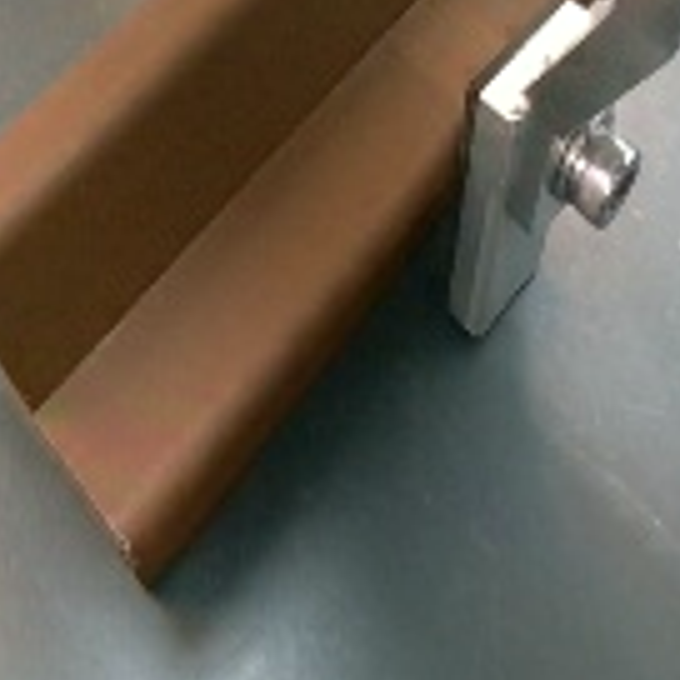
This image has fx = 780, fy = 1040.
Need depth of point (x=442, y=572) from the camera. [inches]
roughly 4.8 in
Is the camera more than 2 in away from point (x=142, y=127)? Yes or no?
yes
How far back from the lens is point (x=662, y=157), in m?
roughly 0.151 m
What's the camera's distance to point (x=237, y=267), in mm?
roughly 132 mm
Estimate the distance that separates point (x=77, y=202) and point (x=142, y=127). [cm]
roughly 1.4 cm
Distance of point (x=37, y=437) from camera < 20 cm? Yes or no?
yes
